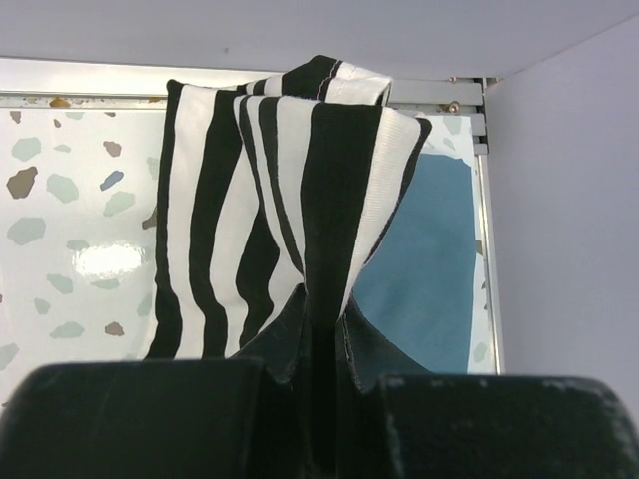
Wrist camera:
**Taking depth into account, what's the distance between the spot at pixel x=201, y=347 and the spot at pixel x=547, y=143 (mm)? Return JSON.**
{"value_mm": 335}

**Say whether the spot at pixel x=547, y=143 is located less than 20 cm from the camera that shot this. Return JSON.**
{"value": false}

